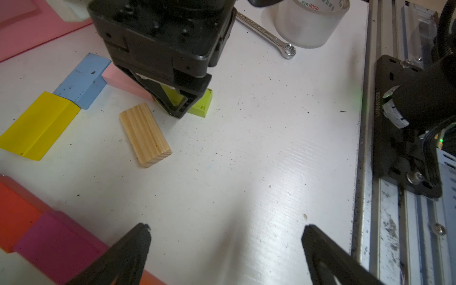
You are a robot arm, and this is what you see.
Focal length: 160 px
Q: Give the true size of the blue block at (83, 84) along its longest axis. Reply in plain English.
A: The longest visible dimension of the blue block at (83, 84) is 5.8 cm.
Q: Camera distance of the small wrench? Reply in plain English.
A: The camera sees the small wrench at a depth of 23.7 cm.
